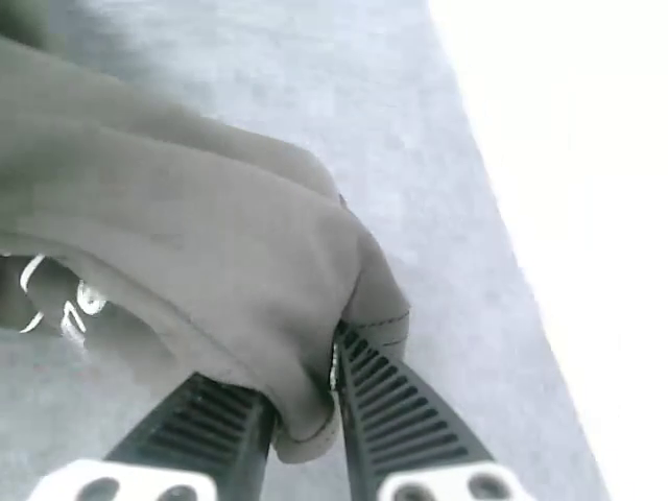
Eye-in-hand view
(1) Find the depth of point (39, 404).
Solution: I'd estimate 255 millimetres.
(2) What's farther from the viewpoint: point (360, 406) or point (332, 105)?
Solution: Point (332, 105) is more distant.
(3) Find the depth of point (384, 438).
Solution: The depth is 103 millimetres.
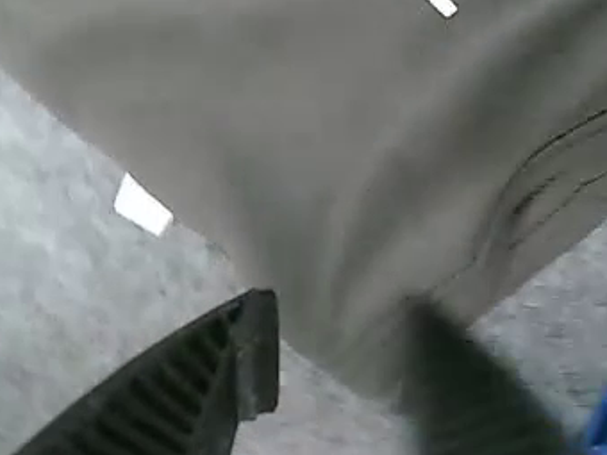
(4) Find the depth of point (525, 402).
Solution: I'd estimate 106 millimetres.
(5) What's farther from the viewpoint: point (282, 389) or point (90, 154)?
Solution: Point (282, 389) is more distant.
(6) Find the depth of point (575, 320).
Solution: The depth is 213 millimetres.
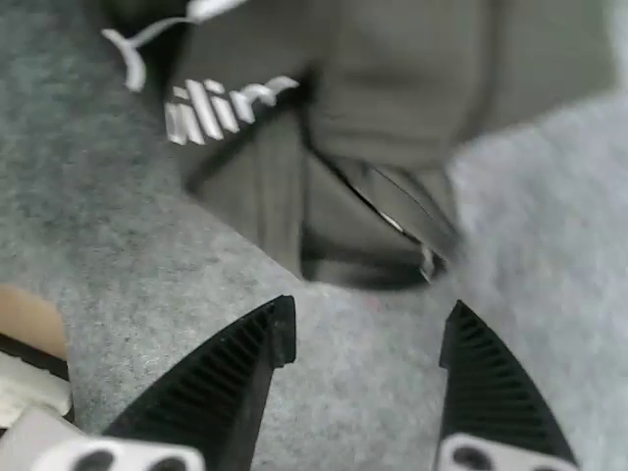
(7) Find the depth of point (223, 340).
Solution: I'd estimate 109 millimetres.
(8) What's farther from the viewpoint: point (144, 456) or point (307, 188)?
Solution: Point (307, 188) is more distant.
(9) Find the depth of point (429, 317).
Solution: The depth is 218 millimetres.
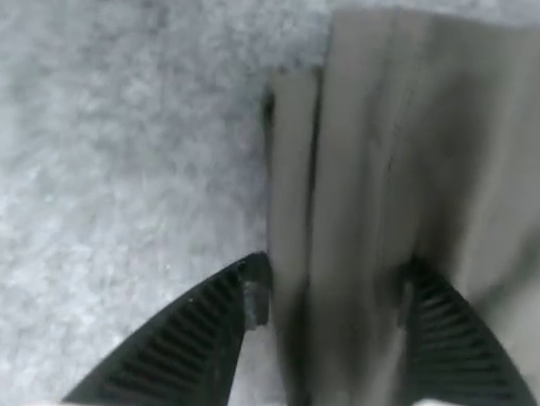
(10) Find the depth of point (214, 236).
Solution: I'd estimate 118 millimetres.
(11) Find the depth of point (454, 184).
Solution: The depth is 113 millimetres.
